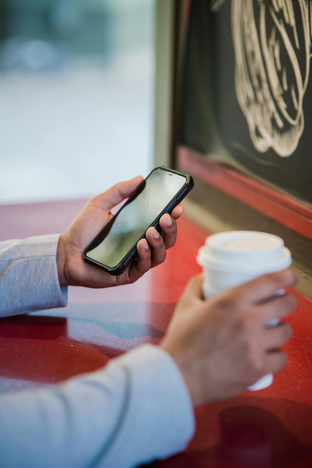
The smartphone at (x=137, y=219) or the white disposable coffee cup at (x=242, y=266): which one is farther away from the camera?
smartphone
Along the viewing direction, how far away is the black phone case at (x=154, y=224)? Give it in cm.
70.6
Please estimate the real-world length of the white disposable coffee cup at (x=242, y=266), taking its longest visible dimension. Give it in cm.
12.3
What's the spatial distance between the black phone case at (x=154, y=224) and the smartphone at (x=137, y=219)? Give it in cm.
4.3
